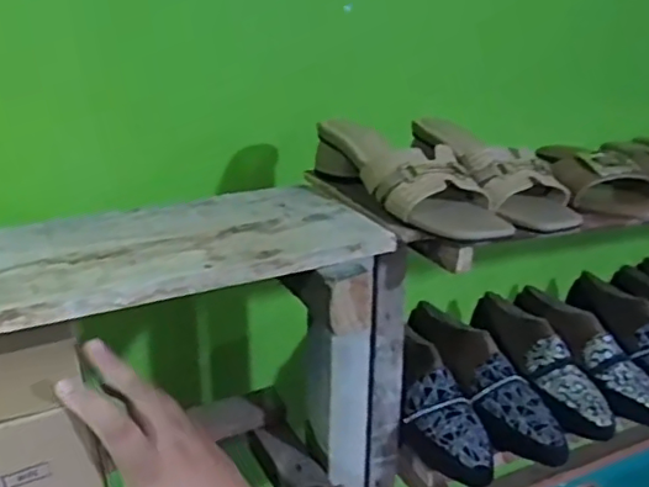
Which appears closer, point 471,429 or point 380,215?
point 380,215

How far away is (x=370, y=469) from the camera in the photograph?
75.4 centimetres

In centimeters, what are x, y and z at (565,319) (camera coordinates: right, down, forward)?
(30.0, 9.5, 87.4)

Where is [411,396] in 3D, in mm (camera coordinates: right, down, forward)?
(91, 161, 741)

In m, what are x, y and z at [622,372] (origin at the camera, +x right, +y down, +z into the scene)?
(0.350, 0.152, 0.827)

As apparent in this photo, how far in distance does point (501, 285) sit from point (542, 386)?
0.343 m

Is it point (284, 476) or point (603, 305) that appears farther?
point (603, 305)

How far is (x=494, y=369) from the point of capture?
770 millimetres

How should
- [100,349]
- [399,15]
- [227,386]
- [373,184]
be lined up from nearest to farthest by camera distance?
[100,349], [373,184], [399,15], [227,386]

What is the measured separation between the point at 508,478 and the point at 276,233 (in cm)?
66.9

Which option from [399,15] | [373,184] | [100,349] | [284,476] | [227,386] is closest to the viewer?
[100,349]

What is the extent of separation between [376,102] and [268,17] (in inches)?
7.77

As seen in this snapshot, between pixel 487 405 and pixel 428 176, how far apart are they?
286 mm

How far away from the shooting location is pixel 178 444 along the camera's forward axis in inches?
18.28

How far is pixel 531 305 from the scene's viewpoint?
914 millimetres

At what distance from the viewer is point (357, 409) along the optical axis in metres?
0.690

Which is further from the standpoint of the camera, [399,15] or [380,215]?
[399,15]

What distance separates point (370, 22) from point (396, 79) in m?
0.073

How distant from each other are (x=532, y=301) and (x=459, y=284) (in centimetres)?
21.4

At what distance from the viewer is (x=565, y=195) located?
676 mm

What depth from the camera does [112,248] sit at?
1.773 feet

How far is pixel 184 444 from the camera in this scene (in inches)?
18.41

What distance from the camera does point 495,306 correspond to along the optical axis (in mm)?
892
